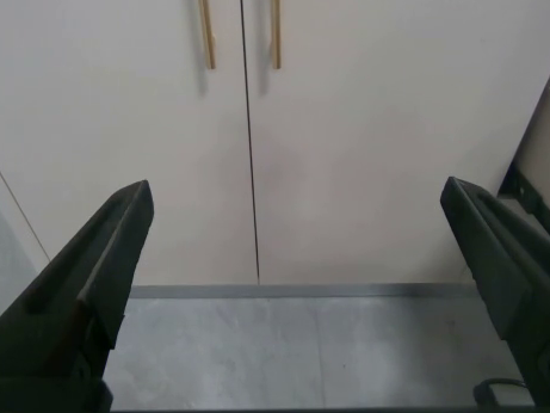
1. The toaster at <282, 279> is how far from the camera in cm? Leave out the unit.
Not in frame
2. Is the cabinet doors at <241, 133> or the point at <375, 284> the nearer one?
cabinet doors at <241, 133>
